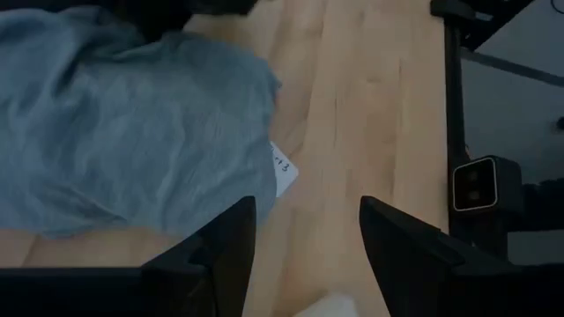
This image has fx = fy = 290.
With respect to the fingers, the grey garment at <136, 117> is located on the left.
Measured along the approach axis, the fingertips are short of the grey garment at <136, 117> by 113 millimetres.
